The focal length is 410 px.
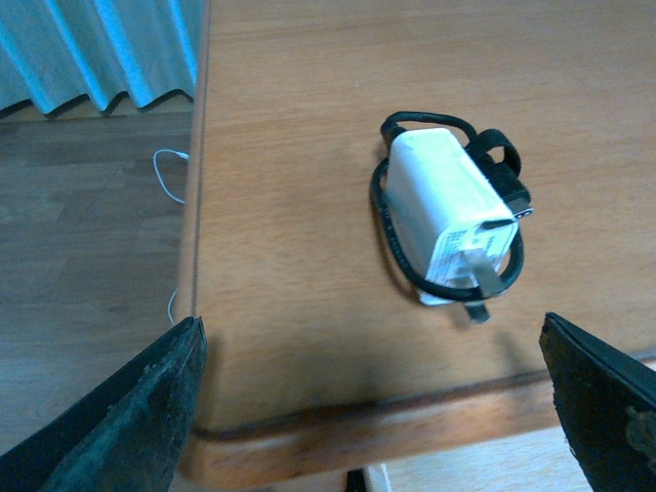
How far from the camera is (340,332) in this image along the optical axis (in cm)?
12.5

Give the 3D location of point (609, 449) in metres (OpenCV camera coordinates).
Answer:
(0.055, 0.038, 0.079)

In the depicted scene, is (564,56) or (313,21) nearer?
(564,56)

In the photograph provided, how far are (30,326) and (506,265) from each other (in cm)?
81.9

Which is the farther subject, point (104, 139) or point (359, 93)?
point (104, 139)

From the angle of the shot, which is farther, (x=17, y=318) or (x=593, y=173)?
(x=17, y=318)

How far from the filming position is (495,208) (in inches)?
4.30

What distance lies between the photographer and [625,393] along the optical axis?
0.075m

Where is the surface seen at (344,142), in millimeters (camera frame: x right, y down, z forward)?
(8, -51, 191)

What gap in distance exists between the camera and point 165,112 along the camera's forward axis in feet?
3.651

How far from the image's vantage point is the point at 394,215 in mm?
138

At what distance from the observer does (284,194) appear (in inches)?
6.56

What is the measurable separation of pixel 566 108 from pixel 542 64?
0.169 feet

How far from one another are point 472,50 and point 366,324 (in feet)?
0.699

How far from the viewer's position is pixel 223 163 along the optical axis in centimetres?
18.1

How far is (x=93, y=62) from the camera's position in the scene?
3.322 feet

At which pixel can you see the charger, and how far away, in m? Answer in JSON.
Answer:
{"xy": [446, 205], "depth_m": 0.111}
